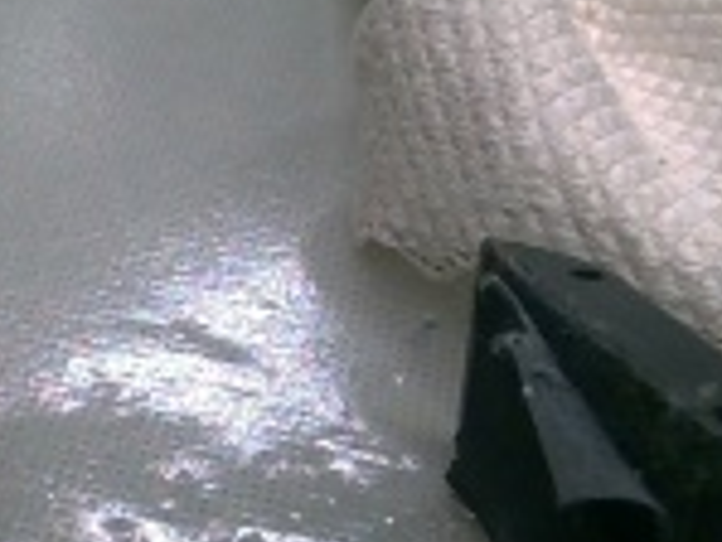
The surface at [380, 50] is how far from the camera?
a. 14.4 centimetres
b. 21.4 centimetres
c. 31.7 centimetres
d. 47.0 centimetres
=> a
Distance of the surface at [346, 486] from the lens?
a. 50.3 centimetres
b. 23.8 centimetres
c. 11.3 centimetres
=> c
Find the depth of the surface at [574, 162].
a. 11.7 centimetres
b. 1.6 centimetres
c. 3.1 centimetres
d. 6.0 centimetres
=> a
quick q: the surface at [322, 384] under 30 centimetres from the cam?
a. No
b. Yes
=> b
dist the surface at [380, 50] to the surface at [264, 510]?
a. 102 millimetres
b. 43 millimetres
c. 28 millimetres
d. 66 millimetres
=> d
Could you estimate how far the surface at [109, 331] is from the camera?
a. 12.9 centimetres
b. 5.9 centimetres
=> a
